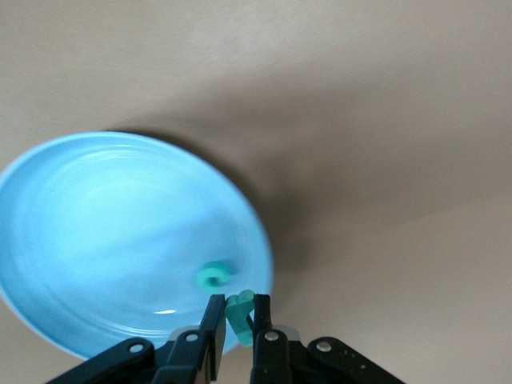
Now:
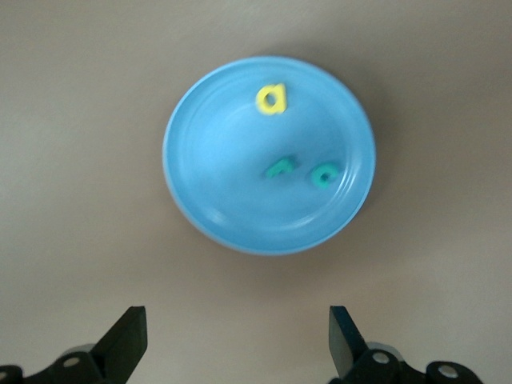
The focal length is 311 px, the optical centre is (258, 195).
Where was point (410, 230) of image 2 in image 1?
hidden
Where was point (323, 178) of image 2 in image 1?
[210, 282]
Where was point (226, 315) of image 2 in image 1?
out of view
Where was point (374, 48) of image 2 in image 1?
[276, 137]
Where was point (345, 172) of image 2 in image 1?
[237, 278]
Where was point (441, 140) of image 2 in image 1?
[354, 250]
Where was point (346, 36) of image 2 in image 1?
[243, 118]
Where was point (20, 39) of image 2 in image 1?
out of view
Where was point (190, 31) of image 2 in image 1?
[39, 82]
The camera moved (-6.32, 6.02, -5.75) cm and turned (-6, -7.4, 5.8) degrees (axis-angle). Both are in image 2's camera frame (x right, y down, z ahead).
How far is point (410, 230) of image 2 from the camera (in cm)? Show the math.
Same point in image 1: hidden, so can't triangulate
Depth ≈ 33.4 cm
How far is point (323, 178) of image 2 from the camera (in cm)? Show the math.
Same point in image 1: (210, 282)
Lens distortion: small
Without the rotation = (210, 282) rotated by (6, 7.4, -5.8) degrees = (258, 249)
Disparity in y = 249 - 178 = 71 px
Pixels from centre = 249 - 195 = 54 px
Depth = (focal length · move down - pixels from centre · move ahead) / disparity = (311 · 6.02 - 54 · (-5.75)) / 71 = (1872.22 - (-310.5)) / 71 = 2182.72 / 71 = 30.7 cm
